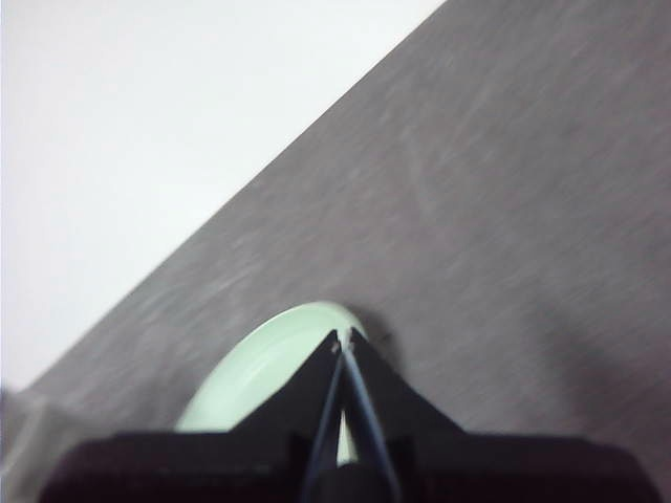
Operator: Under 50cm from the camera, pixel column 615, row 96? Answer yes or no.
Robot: yes
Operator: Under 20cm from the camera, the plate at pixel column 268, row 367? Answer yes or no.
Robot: no
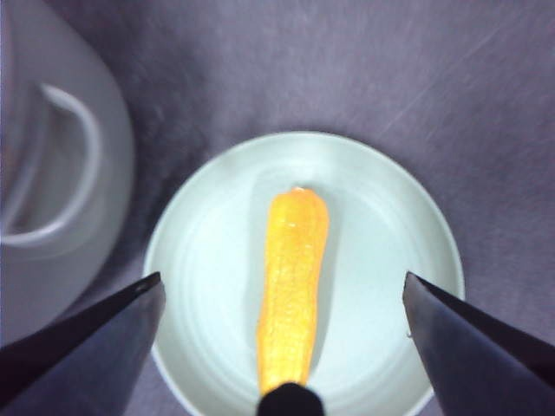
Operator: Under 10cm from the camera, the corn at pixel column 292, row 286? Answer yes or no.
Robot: no
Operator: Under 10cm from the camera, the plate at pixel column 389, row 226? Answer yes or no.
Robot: no
